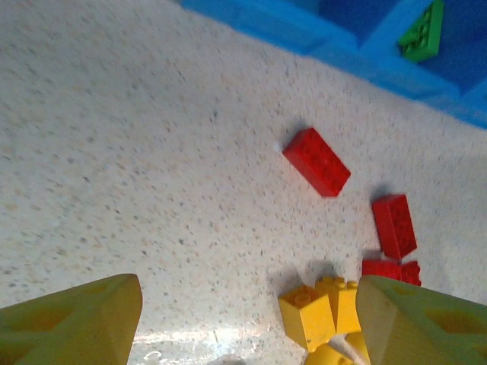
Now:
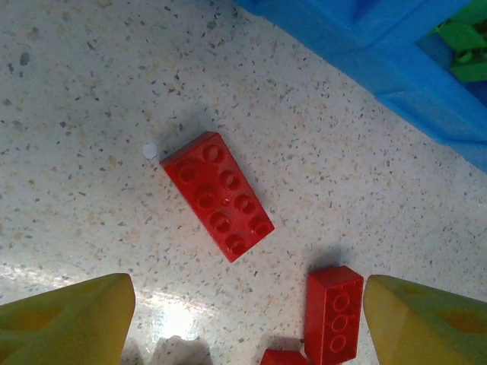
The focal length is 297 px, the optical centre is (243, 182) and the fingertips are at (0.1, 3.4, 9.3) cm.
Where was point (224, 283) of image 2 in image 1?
[329, 219]
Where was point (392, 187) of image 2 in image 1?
[399, 139]
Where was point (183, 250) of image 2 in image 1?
[304, 202]
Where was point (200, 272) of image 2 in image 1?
[316, 214]
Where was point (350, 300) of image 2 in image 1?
[403, 210]
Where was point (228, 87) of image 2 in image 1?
[303, 104]
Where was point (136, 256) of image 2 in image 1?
[283, 210]
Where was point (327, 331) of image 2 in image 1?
[396, 232]
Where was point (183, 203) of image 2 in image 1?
[298, 173]
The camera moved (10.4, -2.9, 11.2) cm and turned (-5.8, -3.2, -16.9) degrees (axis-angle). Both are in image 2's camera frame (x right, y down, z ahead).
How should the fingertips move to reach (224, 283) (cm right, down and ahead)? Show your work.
Match in image 1: (329, 219)
Lens distortion: small
Corrected for the turn = (329, 219) rotated by (5.8, 3.2, 16.9) degrees = (336, 215)
Shift in x = 336 − 224 = 112 px
Pixels from centre = 336 − 243 = 93 px
Depth = (focal length × move right − pixels from centre × move ahead) / shift = (297 × 10.4 − 93 × 11.2) / 112 = (3088.8 − 1041.6) / 112 = 2047.2 / 112 = 18.3 cm
Right of the camera = (x − centre x) × depth / focal length = (224 − 243) × 18.3 / 297 = -1.2 cm
Down from the camera = (y − centre y) × depth / focal length = (283 − 182) × 18.3 / 297 = 6.2 cm
From the fingertips = (right, down, depth) − fingertips = (-1.2, 6.2, 18.3) − (0.1, 3.4, 9.3) = (-1.3, 2.8, 9.0) cm
Is that point where the fingertips would close? no
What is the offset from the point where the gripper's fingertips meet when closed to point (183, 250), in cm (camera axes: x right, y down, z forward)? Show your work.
Match in image 1: (304, 202)
Lens distortion: small
Corrected for the turn = (304, 202) rotated by (5.8, 3.2, 16.9) degrees = (317, 192)
Shift in x = 317 − 183 = 134 px
Pixels from centre = 317 − 243 = 74 px
Depth = (focal length × move right − pixels from centre × move ahead) / shift = (297 × 10.4 − 74 × 11.2) / 134 = (3088.8 − 828.8) / 134 = 2260 / 134 = 16.9 cm
Right of the camera = (x − centre x) × depth / focal length = (183 − 243) × 16.9 / 297 = -3.4 cm
Down from the camera = (y − centre y) × depth / focal length = (250 − 182) × 16.9 / 297 = 3.9 cm
From the fingertips = (right, down, depth) − fingertips = (-3.4, 3.9, 16.9) − (0.1, 3.4, 9.3) = (-3.5, 0.5, 7.6) cm
Is that point where the fingertips would close? no
